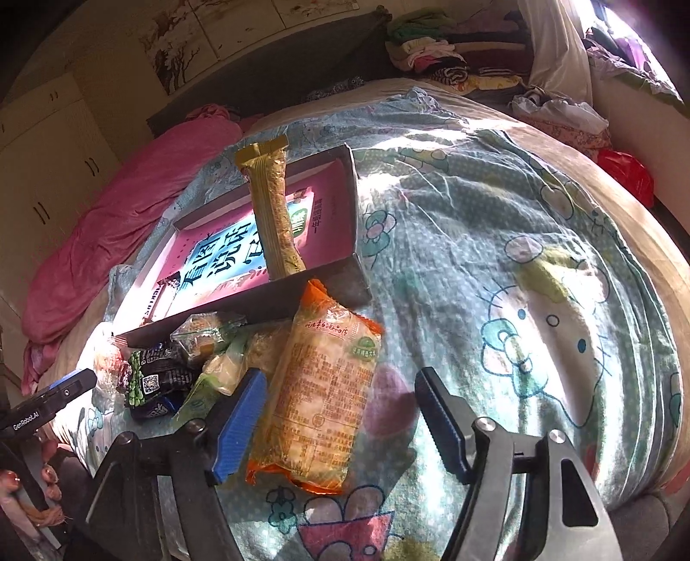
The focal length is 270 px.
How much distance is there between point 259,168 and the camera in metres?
0.139

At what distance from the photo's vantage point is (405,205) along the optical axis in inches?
8.28

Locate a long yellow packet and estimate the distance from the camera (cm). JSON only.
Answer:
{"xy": [273, 202], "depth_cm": 14.3}

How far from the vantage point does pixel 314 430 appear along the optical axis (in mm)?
102

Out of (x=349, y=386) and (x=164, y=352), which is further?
(x=164, y=352)

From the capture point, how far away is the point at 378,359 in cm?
14.0

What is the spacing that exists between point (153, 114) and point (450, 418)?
9.358ft

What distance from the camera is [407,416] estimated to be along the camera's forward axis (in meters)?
0.116

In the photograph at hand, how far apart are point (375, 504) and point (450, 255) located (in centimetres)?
15.8

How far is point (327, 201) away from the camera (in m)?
0.253

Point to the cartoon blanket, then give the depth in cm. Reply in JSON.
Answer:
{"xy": [538, 268], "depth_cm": 13.6}

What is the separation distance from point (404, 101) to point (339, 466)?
672mm

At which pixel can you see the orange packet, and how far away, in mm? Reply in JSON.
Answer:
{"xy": [319, 401], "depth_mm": 108}

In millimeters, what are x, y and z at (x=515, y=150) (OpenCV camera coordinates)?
(191, -167, 209)

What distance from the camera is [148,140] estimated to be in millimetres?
1644

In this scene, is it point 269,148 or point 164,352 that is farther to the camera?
point 164,352

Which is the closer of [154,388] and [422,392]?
[422,392]

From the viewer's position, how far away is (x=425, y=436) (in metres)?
0.107

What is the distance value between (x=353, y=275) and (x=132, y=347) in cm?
24.3

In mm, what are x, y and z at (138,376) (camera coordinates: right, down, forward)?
(-146, 53, 143)
